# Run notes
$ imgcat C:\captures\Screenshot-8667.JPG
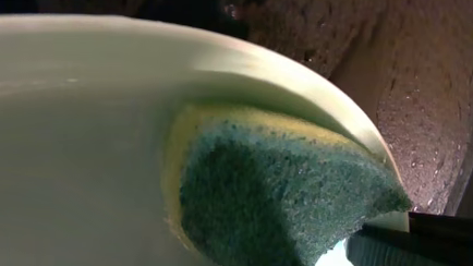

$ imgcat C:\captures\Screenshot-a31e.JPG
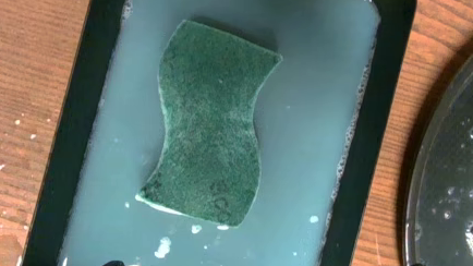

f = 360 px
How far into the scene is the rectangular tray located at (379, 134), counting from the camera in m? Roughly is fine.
0.22

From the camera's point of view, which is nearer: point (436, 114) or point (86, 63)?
point (86, 63)

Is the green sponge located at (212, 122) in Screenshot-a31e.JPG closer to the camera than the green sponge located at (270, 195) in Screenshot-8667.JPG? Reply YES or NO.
NO

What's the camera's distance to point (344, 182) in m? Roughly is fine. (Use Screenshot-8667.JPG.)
0.07

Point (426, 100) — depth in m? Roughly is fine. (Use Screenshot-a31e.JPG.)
0.26

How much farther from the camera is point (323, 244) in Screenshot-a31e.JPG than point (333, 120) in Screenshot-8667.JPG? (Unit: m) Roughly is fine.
0.17

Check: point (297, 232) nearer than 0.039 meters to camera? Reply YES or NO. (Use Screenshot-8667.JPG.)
NO

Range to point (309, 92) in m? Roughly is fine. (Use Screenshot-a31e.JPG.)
0.25

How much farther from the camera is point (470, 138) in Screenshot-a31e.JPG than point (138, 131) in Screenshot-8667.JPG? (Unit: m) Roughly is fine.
0.19

